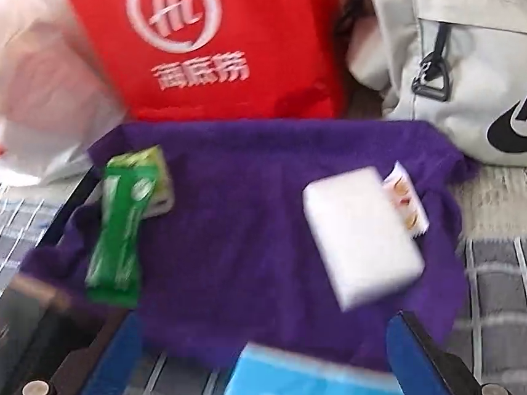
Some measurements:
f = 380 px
Q: From what you can see, is the white sponge block seen at (x=370, y=255) narrow enough to fit between fingers opened to 2 cm? Return a boolean.
A: false
Q: which way must the white sponge block seen at (x=370, y=255) travel sideways to end up centred in the photo?
A: left
